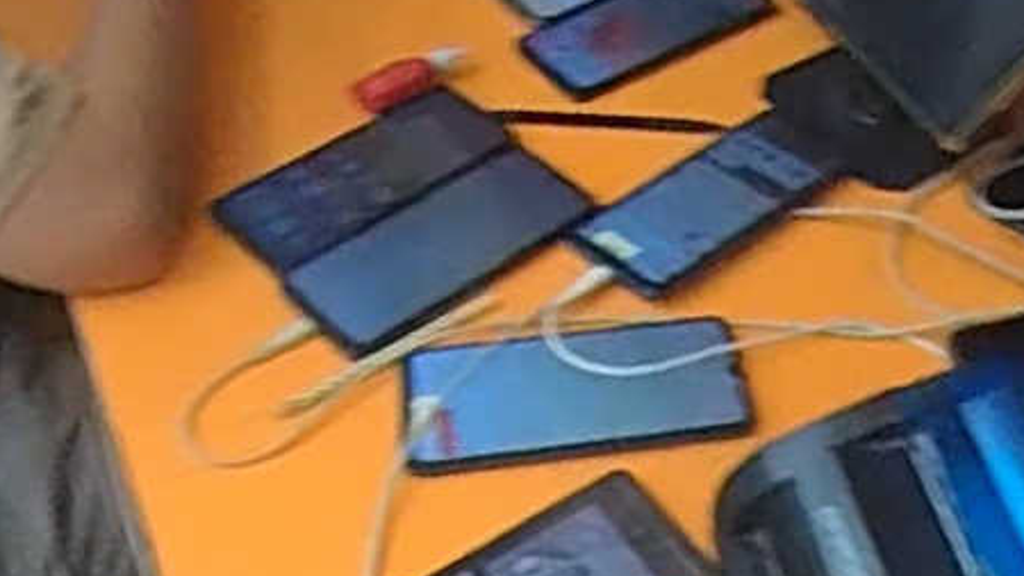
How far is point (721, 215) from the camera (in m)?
0.760
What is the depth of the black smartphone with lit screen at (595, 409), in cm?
66.7
